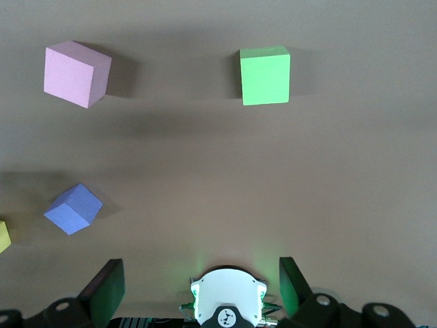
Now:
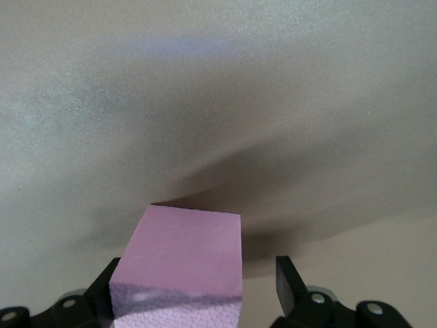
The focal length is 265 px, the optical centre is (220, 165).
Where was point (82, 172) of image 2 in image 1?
[45, 11]
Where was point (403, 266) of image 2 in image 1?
[180, 112]
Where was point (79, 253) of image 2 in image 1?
[31, 55]
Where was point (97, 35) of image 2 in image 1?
out of view
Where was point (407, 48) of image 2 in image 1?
[185, 11]
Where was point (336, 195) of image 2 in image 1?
[156, 65]
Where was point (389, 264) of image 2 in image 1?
[175, 109]
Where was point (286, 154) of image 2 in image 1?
[138, 38]
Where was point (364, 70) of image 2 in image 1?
[170, 13]
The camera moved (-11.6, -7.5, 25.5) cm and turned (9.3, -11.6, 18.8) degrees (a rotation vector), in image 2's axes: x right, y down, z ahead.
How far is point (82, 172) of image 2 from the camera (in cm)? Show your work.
Match in image 1: (45, 11)
Lens distortion: small
Corrected for the turn = (45, 11) rotated by (-9.3, 11.6, -18.8) degrees = (94, 121)
Disparity in y = 121 - 172 = -51 px
Pixels from centre = 121 - 165 = -44 px
Depth = (focal length * move down - pixels from centre * move ahead) / disparity = (265 * (-7.5) - (-44) * 25.5) / (-51) = (-1987.5 - (-1122)) / (-51) = -865.5 / (-51) = 17.0 cm
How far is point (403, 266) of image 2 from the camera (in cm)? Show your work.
Match in image 1: (180, 112)
Lens distortion: small
Corrected for the turn = (180, 112) rotated by (-9.3, 11.6, -18.8) degrees = (226, 162)
Disparity in x = 226 - 403 = -177 px
Pixels from centre = 226 - 220 = 6 px
Depth = (focal length * move right - pixels from centre * move ahead) / disparity = (265 * (-11.6) - 6 * 25.5) / (-177) = (-3074 - 153) / (-177) = -3227 / (-177) = 18.2 cm
